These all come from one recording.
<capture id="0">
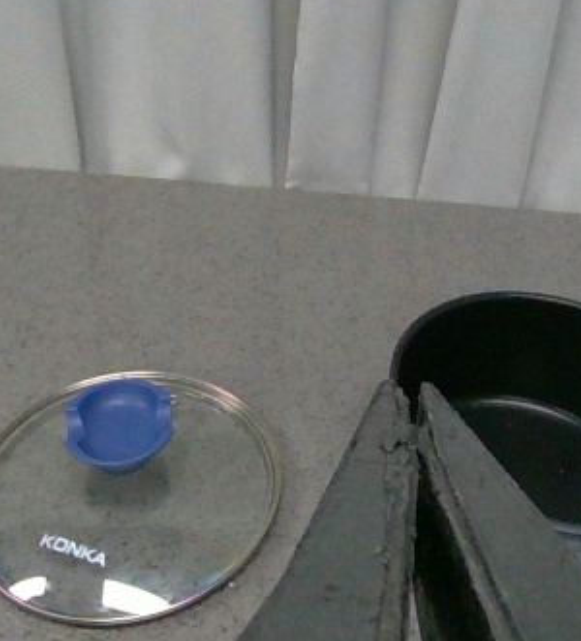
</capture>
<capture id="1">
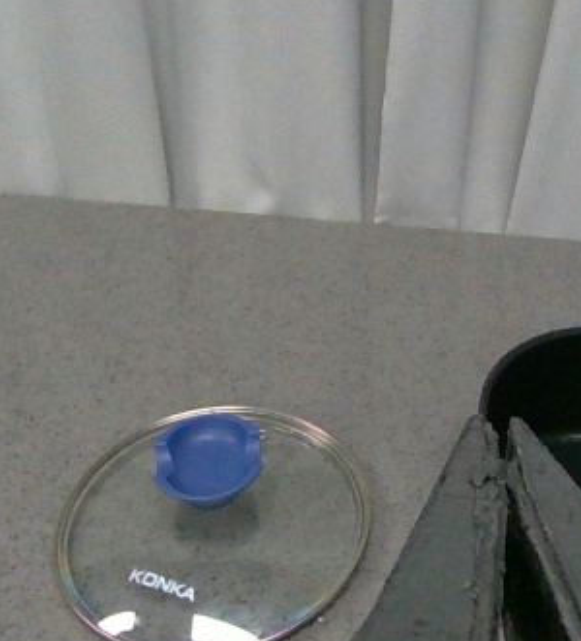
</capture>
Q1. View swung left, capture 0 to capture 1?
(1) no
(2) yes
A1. 2

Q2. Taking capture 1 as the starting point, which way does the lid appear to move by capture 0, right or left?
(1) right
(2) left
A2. 2

